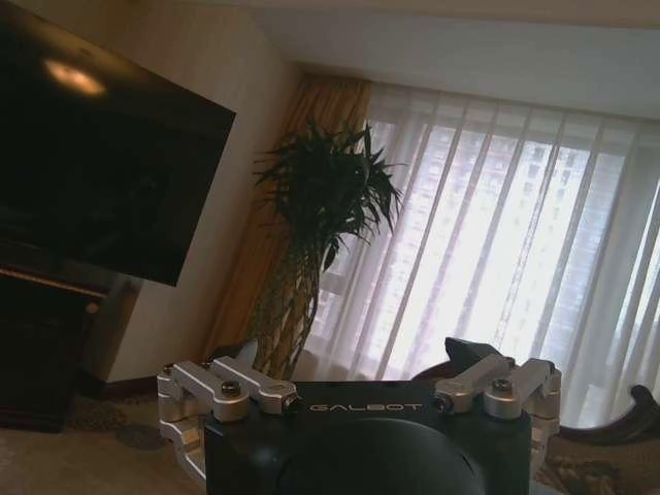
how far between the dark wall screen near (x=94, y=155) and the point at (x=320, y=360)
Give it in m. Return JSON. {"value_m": 1.71}
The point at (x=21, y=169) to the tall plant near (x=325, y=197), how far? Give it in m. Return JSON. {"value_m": 1.29}
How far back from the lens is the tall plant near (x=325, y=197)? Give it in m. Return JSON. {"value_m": 1.91}
